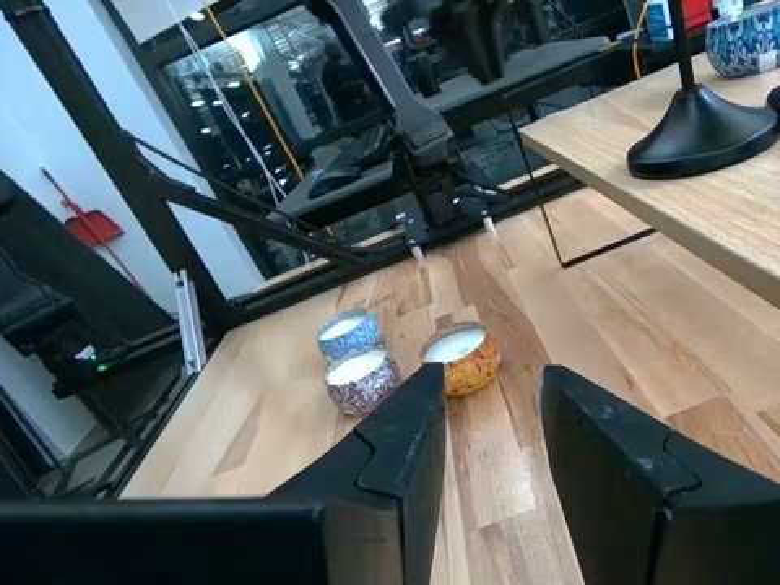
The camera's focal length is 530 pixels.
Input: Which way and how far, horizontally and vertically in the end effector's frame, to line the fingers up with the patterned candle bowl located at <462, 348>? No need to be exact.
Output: Left: 4 millimeters / down: 127 millimeters
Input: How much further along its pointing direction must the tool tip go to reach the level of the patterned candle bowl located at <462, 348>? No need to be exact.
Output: 274 millimeters
